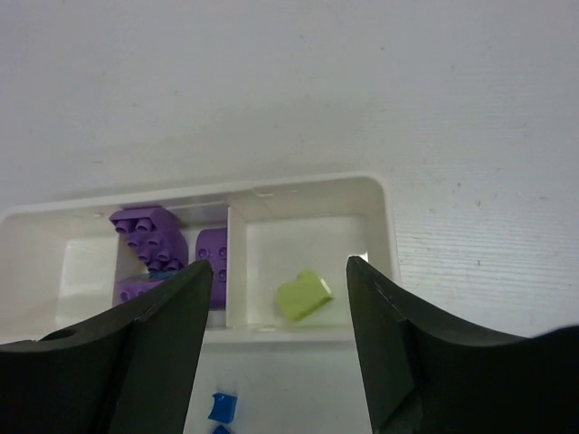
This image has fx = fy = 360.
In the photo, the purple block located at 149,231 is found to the left of the gripper.
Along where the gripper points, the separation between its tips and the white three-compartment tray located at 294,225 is 0.093 meters.
